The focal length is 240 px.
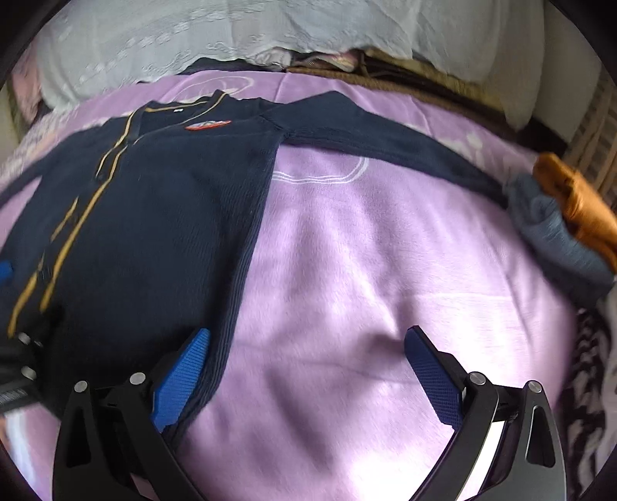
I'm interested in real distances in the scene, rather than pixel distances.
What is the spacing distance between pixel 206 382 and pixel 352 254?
0.106 meters

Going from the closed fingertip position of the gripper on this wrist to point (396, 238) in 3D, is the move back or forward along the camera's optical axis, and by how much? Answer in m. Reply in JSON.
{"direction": "forward", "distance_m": 0.025}

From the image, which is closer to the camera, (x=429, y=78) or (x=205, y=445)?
(x=205, y=445)

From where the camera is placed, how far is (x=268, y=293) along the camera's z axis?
0.397 feet

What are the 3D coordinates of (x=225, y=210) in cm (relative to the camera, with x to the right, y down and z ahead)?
(-5.4, -3.2, 14.0)

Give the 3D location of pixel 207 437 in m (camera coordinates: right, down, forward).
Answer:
(-0.047, 0.079, 0.077)

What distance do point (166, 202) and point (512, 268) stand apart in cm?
28.4

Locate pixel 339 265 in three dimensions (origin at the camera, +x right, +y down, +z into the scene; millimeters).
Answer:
(16, 3, 135)

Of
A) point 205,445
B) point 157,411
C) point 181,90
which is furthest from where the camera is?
point 181,90

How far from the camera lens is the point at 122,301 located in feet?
0.312

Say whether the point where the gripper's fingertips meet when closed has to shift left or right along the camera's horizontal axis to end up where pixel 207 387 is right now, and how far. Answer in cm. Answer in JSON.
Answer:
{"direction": "left", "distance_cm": 4.8}

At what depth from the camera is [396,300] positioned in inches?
4.95

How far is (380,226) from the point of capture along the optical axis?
0.522ft

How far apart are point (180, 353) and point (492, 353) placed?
172mm

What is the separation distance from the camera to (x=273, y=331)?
0.110 m

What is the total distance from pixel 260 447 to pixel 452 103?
735 mm

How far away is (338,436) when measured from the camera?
8.4 cm

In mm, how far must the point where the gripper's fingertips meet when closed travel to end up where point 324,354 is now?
25

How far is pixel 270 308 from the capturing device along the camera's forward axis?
4.60 inches

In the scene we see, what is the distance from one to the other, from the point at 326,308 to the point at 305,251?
0.121ft

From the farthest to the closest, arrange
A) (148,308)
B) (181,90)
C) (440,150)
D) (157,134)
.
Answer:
1. (181,90)
2. (440,150)
3. (157,134)
4. (148,308)

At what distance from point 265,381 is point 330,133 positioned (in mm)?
222

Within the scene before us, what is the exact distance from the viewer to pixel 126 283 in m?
0.101

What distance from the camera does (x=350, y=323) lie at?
116 millimetres

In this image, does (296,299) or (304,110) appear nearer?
(296,299)

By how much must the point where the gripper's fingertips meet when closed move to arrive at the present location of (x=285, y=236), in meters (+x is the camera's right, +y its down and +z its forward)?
(-0.017, -0.051, 0.013)
